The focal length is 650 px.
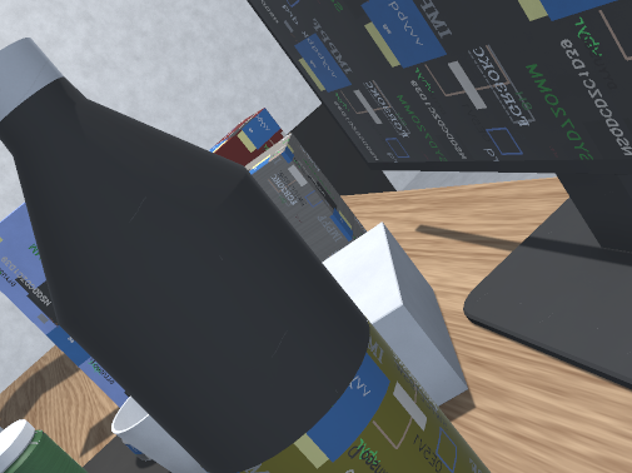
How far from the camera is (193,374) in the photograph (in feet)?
0.683

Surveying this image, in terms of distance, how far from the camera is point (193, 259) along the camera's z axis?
201mm

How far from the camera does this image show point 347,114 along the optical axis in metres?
0.637

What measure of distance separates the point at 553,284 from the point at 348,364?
27.7cm

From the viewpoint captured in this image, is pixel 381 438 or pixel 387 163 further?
pixel 387 163

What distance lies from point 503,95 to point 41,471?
1.608ft

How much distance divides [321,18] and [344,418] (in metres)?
0.392

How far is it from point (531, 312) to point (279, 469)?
10.98 inches

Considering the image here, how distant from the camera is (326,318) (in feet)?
0.745

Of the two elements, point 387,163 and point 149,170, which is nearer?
point 149,170

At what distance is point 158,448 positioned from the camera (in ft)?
1.810

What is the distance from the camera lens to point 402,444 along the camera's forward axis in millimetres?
236

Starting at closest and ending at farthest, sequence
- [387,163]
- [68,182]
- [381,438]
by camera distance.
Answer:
[68,182], [381,438], [387,163]

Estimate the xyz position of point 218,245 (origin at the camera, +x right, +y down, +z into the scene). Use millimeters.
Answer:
(-31, 3, 205)

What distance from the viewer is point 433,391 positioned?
436 millimetres

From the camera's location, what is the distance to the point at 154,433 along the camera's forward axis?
21.41 inches

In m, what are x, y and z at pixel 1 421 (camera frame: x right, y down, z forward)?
(-0.629, 0.369, 1.276)
